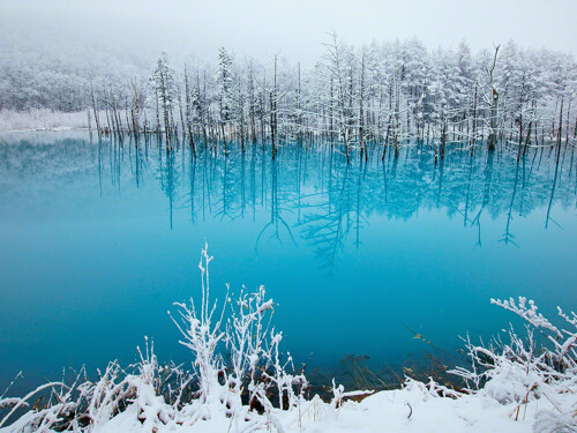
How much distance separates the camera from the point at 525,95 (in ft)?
160

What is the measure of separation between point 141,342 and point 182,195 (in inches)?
506

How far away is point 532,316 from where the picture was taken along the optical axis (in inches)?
182

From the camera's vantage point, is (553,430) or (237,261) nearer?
(553,430)

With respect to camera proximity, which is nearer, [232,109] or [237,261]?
[237,261]

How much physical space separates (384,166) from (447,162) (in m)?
7.20

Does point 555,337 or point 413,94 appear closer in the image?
point 555,337

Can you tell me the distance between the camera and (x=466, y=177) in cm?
2300

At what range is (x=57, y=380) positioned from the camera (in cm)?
512

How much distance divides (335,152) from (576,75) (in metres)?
44.8

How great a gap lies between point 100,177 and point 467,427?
25206 millimetres

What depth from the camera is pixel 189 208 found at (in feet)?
50.3

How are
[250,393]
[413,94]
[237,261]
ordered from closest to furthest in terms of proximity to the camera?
[250,393], [237,261], [413,94]

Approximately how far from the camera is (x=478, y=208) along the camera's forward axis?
49.0 feet

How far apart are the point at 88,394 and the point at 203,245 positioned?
6.51 metres

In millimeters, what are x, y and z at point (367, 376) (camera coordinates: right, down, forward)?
(1161, 2352, 5012)

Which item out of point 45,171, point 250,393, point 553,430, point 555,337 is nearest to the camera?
point 553,430

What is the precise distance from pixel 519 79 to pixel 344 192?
45.9 m

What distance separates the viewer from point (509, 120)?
173 ft

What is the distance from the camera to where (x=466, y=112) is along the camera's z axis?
48298 mm

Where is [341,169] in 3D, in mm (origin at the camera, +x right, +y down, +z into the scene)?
(4187, -3773, 27207)

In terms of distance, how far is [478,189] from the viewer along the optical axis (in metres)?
18.8

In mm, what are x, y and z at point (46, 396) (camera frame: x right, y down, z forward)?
(-3297, 2455, 4707)
